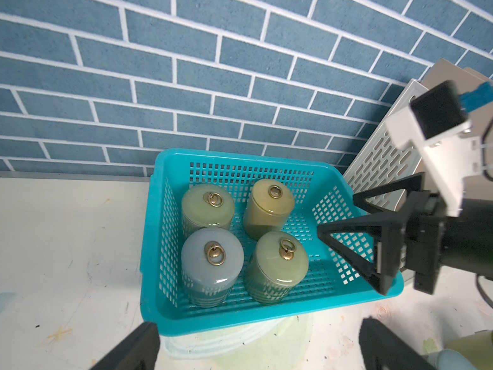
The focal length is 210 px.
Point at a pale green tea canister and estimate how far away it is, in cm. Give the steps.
Location: (277, 270)
Endpoints: (250, 258), (302, 279)
Size in the image = √((302 − 250)² + (279 − 258)²) = 56 px
Actual size ≈ 7.6 cm
Distance from the camera = focal length × actual size ÷ size in the image = 210 × 7.6 ÷ 56 = 28.5 cm
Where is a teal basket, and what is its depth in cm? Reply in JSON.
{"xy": [332, 287], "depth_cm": 39.2}
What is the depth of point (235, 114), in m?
0.40
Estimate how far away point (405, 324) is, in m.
0.39
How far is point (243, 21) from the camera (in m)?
0.30
